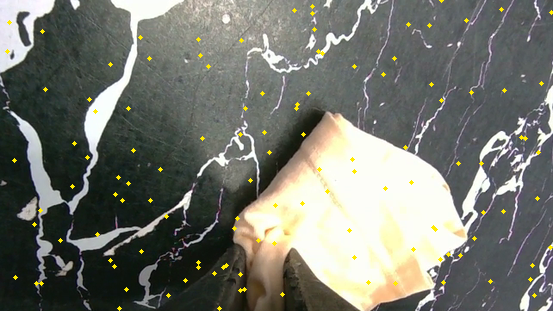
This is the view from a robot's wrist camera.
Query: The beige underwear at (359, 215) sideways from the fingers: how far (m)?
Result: right: 0.038
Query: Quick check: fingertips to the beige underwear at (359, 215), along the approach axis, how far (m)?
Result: 0.010
